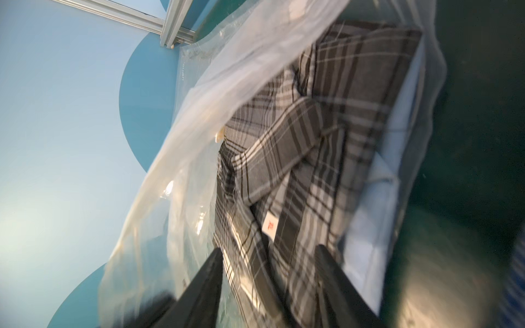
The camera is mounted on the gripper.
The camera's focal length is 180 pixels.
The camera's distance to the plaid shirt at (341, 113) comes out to 11.9 cm.
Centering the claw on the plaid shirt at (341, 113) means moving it 5.1 cm right and 6.0 cm up.
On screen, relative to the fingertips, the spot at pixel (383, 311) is lower.
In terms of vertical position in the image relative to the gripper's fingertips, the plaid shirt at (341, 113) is further up.
